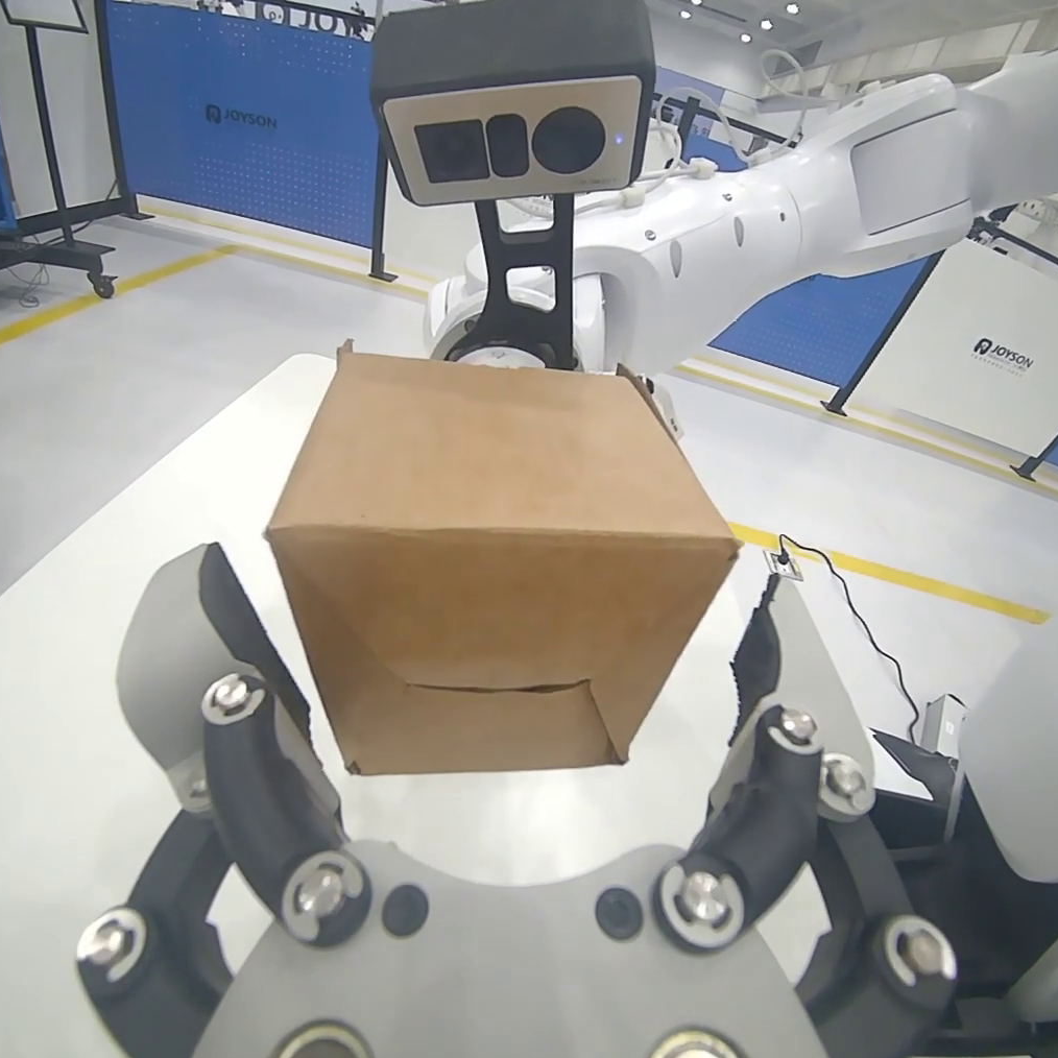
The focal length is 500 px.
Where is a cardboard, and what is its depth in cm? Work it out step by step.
Pixel: (500, 556)
Opposite edges: (274, 553), (712, 597)
Size in the image = √((712 − 274)² + (597 − 553)²) = 440 px
Actual size ≈ 8.2 cm
Distance from the camera = focal length × actual size ÷ size in the image = 500 × 8.2 ÷ 440 = 9.3 cm
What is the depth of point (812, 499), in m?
2.136
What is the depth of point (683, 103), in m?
2.233
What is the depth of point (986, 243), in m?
2.430
